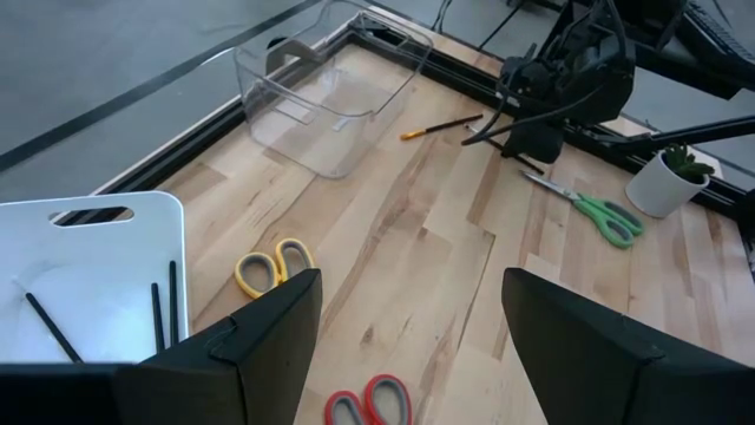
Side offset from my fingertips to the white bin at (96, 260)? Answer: Left: 268 mm.
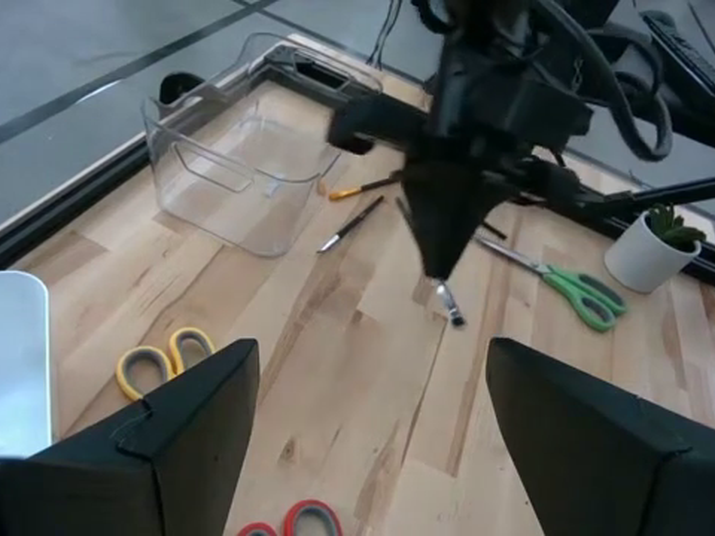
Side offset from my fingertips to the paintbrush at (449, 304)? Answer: Right: 107 mm.
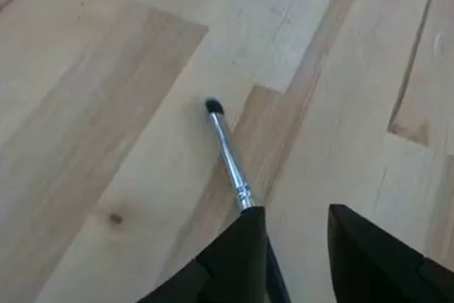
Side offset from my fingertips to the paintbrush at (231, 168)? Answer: Left: 23 mm.
